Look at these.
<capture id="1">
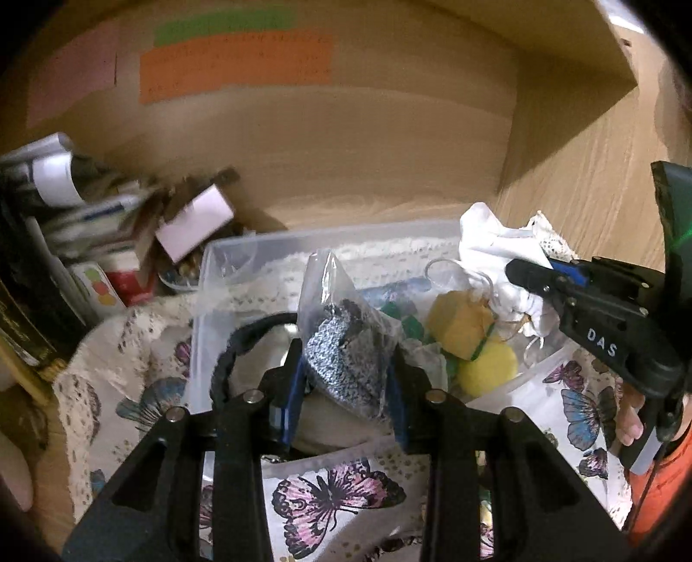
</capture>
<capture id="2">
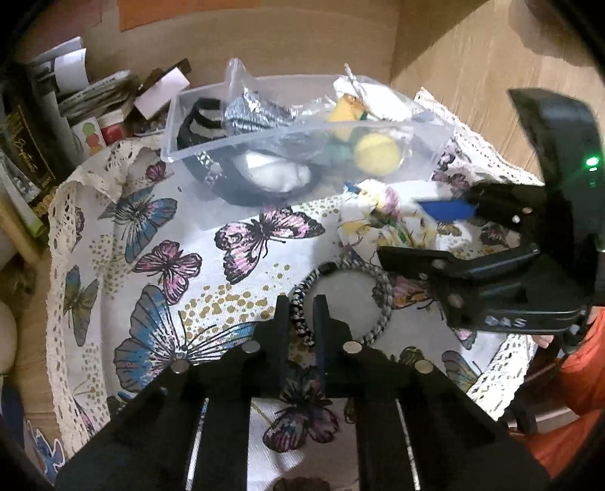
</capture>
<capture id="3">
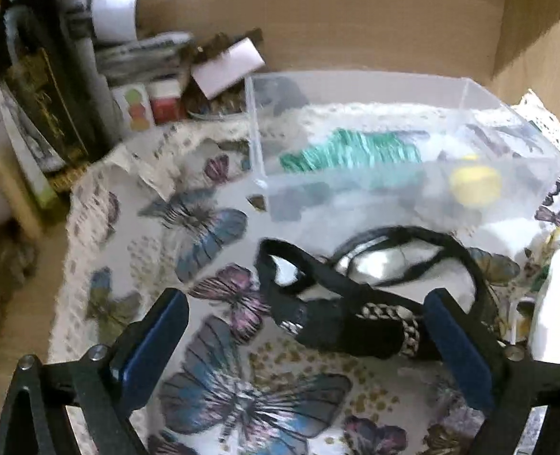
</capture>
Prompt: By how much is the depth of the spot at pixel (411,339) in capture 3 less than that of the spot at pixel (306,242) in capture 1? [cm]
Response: 10.1 cm

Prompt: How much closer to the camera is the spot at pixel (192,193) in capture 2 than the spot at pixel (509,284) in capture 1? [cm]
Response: 2.1 cm

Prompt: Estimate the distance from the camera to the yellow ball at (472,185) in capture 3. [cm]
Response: 16.3 cm

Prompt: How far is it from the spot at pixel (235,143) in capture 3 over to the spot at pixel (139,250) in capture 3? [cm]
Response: 14.2 cm

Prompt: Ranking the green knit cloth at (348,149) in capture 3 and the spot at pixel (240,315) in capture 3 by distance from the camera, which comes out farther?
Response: The green knit cloth at (348,149) in capture 3

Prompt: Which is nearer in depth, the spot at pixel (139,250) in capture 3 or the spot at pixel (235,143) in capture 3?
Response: The spot at pixel (139,250) in capture 3

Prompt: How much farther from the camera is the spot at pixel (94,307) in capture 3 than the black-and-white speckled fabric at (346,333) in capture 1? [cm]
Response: 6.2 cm

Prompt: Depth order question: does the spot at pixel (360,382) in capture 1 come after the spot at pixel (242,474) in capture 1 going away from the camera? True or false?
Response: True

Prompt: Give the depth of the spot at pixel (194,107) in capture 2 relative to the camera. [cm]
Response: 14.1 cm

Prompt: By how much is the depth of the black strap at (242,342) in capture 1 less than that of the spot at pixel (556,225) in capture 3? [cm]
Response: 8.0 cm

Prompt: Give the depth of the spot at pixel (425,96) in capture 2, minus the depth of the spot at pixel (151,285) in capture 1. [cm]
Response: 15.5 cm

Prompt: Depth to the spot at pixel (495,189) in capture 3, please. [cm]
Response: 17.0 cm

